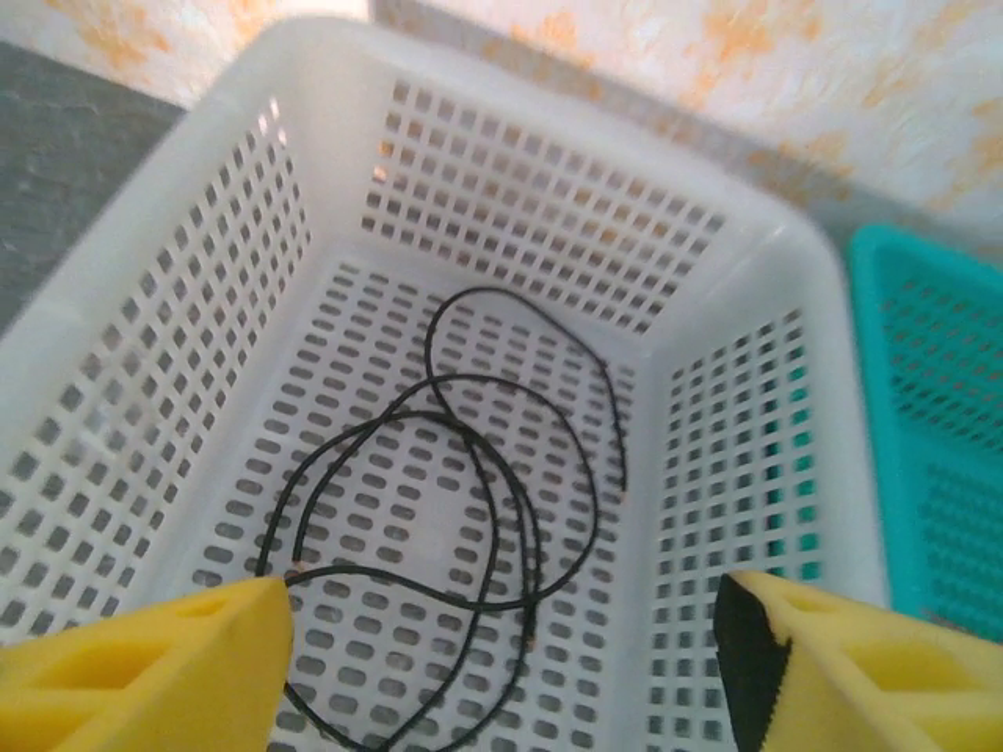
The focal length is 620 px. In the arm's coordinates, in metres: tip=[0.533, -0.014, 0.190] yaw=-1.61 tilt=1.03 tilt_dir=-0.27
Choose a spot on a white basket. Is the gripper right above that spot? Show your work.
White basket: at (364, 171)
Where the gripper would land: (353, 686)
Error right in the picture ≈ -0.026 m
Error up in the picture ≈ 0.218 m
Picture right, in the arm's axes = (cos(yaw), sin(yaw)) = (cos(-1.61), sin(-1.61)) = (-0.039, -0.999)
Picture up, in the arm's axes = (-sin(yaw), cos(yaw)) = (0.999, -0.039)
Move = error right × picture right + error up × picture up = -0.026 × (-0.039, -0.999) + 0.218 × (0.999, -0.039) = (0.219, 0.017) m
New position = tip + move = (0.533, -0.014) + (0.219, 0.017) = (0.752, 0.003) m
Distance to move = √(0.219² + 0.017²) = 0.220 m
Lined up (within 0.02 m)? 0.220 ≥ 0.02, so no
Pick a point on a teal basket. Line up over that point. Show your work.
Teal basket: at (928, 304)
Where the gripper would land: (353, 686)
Error right in the picture ≈ 0.265 m
Error up in the picture ≈ 0.179 m
Picture right, in the arm's axes = (cos(yaw), sin(yaw)) = (cos(-1.61), sin(-1.61)) = (-0.039, -0.999)
Picture up, in the arm's axes = (-sin(yaw), cos(yaw)) = (0.999, -0.039)
Move = error right × picture right + error up × picture up = 0.265 × (-0.039, -0.999) + 0.179 × (0.999, -0.039) = (0.168, -0.272) m
New position = tip + move = (0.533, -0.014) + (0.168, -0.272) = (0.701, -0.286) m
Distance to move = √(0.168² + (-0.272)²) = 0.320 m
Lined up before the move (within 0.02 m)? 0.320 ≥ 0.02, so no
